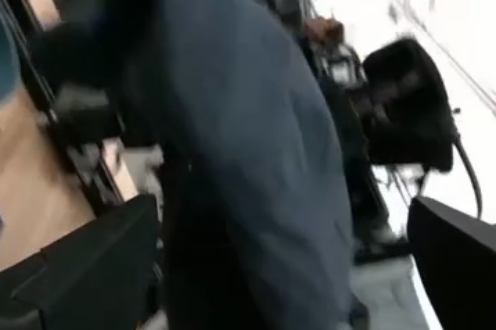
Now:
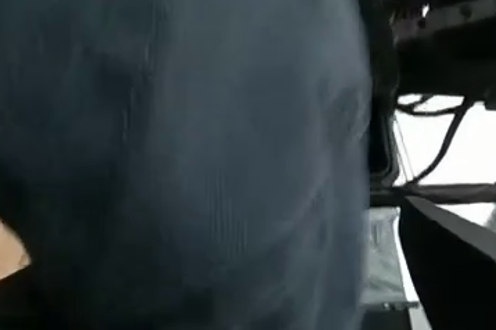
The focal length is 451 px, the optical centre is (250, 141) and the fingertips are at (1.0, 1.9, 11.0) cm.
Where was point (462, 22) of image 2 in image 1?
[398, 94]
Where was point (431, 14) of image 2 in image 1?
[377, 91]
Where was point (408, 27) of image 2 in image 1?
[364, 104]
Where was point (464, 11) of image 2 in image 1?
[397, 87]
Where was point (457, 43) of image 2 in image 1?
[401, 109]
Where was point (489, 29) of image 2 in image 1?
[418, 95]
